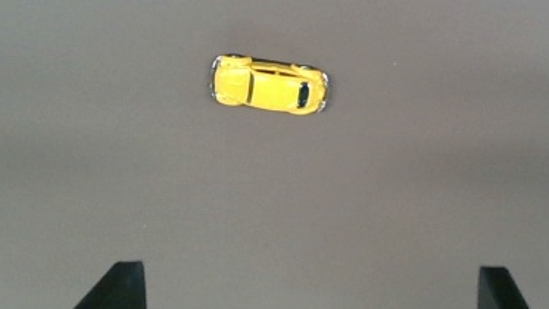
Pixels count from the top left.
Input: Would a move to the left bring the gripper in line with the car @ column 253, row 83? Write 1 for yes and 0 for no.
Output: 1
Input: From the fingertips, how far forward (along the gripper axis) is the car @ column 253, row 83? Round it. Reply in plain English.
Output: Close to 37 cm.
